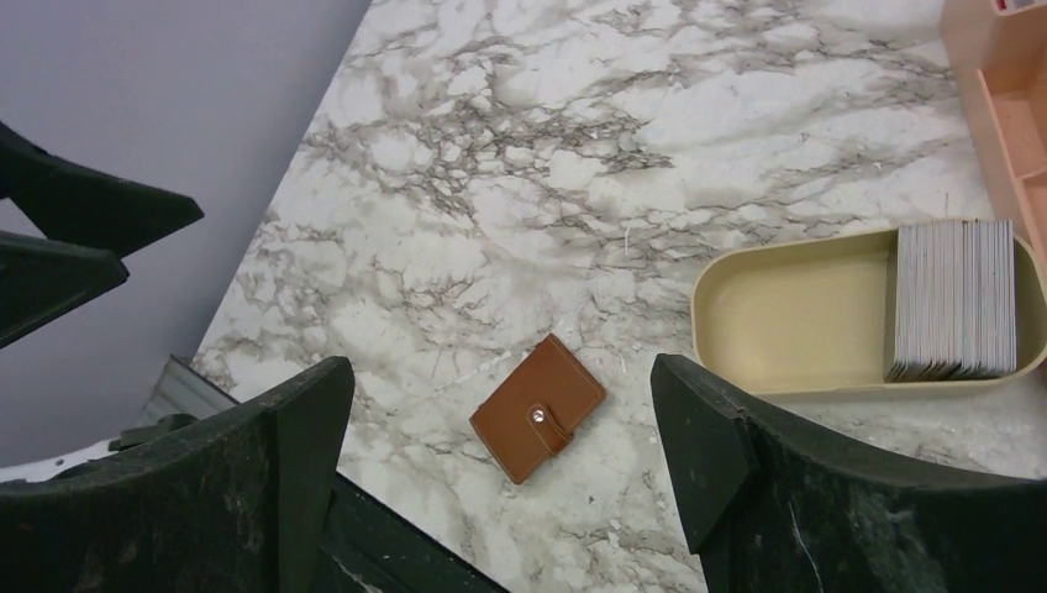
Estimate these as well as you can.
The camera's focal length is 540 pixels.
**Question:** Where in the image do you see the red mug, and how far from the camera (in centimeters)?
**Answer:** red mug not visible

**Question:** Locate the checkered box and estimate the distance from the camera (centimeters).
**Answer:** no checkered box in view

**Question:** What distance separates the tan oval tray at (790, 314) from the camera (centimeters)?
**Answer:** 37.9

